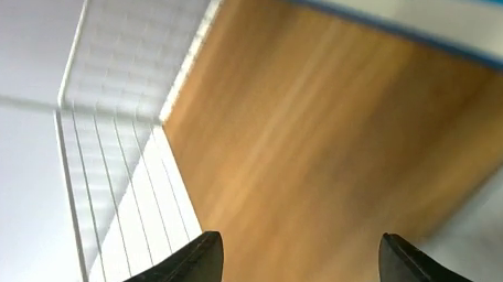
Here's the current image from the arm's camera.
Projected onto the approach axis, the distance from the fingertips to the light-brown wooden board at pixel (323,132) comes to 5.5 centimetres.
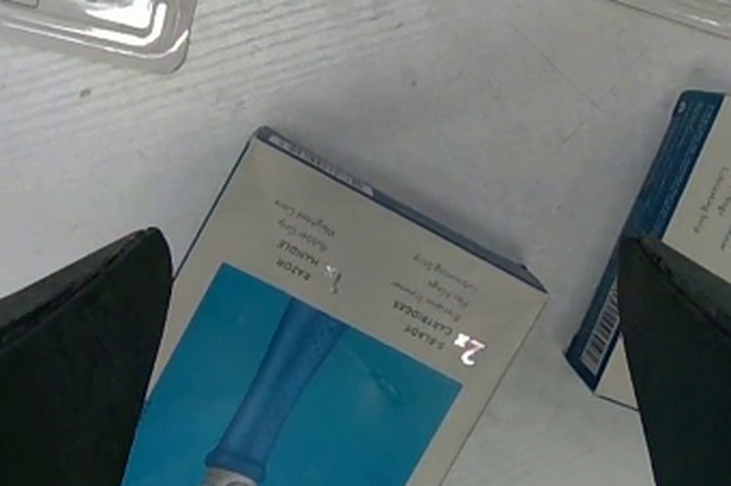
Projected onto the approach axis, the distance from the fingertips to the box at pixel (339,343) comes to 4.3 centimetres.
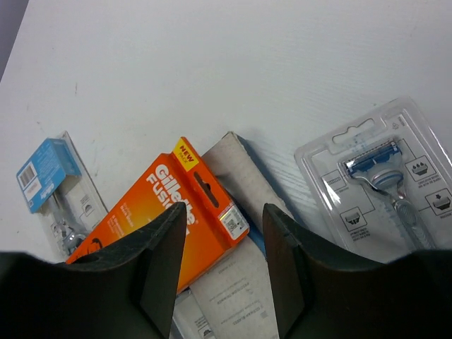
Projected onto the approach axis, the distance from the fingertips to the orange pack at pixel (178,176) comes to 6.1 centimetres.
